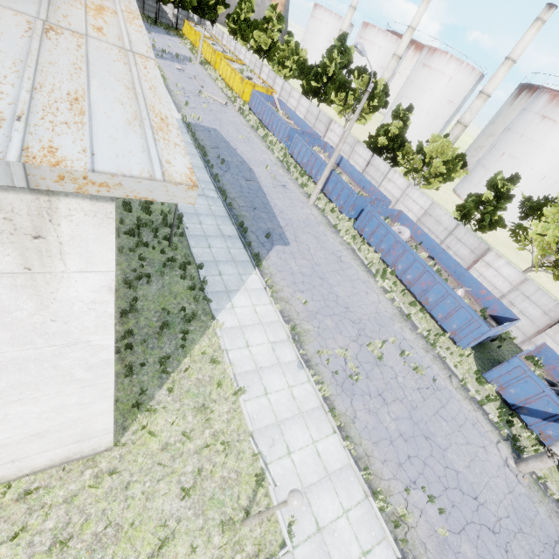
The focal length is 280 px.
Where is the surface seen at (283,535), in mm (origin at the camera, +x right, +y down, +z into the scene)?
(105, 6865, 7484)

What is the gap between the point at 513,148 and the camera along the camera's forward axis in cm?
4312

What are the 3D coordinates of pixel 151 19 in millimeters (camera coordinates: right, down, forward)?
(-25409, -51598, 55500)

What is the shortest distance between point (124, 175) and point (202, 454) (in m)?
8.41

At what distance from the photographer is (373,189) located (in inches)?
1038

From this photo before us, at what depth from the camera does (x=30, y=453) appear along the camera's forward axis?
5.70 meters

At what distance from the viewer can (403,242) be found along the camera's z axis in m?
19.3

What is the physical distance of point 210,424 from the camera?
28.6 ft

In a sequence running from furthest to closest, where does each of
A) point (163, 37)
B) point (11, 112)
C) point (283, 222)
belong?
1. point (163, 37)
2. point (283, 222)
3. point (11, 112)

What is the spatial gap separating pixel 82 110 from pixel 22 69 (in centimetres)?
63

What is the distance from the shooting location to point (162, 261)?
1267 centimetres

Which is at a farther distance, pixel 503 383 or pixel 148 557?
pixel 503 383

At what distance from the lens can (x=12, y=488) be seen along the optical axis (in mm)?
6262

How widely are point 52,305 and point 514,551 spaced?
15303mm

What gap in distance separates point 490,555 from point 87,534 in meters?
12.1

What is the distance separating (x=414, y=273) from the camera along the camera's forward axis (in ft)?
61.6

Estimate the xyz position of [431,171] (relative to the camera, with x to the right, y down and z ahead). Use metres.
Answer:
(14.20, -10.05, 26.05)

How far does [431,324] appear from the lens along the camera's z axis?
17.5m

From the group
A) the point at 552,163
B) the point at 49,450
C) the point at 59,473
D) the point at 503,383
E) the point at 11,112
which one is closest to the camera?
the point at 11,112

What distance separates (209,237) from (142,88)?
12.3 meters

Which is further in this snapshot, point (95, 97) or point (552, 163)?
point (552, 163)

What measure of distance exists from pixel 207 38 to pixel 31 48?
6536 centimetres

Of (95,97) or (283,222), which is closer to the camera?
(95,97)
